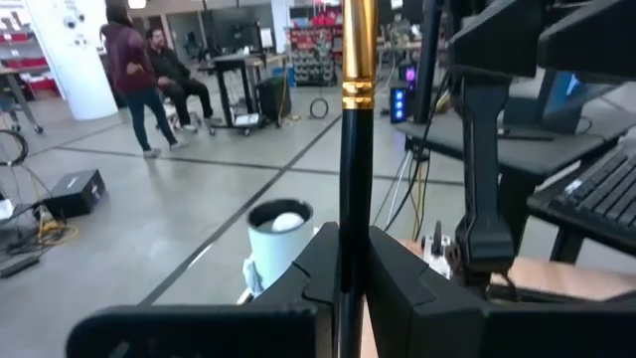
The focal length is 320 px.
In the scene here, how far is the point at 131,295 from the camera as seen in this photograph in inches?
70.00

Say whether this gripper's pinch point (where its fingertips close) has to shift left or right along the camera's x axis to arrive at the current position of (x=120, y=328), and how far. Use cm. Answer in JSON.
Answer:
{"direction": "left", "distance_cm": 3.3}

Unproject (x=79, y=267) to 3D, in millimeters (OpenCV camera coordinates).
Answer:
(-1532, 540, 2024)

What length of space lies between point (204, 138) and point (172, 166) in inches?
32.46

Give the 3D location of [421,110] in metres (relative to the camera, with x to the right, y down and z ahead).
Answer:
(0.324, -0.228, 1.032)

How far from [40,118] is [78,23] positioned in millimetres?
1689

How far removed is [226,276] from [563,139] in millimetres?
1705

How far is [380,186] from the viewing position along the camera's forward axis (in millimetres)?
2653

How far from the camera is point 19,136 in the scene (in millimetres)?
2415

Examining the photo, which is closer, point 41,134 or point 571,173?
point 571,173

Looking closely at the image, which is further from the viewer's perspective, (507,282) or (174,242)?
(174,242)

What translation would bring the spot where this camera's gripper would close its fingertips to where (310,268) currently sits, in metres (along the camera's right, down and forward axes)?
(-0.012, 0.001, -0.036)

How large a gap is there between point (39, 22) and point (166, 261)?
4.527 meters

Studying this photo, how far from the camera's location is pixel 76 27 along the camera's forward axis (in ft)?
15.282

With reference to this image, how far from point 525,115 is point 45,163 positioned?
4.551 metres

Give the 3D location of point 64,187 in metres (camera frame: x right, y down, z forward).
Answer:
(-2.104, 0.044, 2.608)

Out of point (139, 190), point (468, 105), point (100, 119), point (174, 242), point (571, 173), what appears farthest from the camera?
point (100, 119)

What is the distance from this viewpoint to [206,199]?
270.4cm

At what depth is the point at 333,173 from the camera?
2.955 metres

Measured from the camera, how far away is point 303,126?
13.744 feet

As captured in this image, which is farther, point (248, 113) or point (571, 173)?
point (248, 113)

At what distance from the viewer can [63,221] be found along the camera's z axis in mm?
2522

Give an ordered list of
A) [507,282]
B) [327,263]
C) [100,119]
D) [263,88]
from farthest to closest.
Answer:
[100,119] > [263,88] > [507,282] > [327,263]

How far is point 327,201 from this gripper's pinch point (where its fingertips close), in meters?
2.438

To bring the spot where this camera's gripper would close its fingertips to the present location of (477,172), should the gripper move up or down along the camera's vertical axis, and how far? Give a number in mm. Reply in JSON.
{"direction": "up", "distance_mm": 33}

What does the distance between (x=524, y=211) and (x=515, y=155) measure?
0.132 meters

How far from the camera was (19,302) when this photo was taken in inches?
70.35
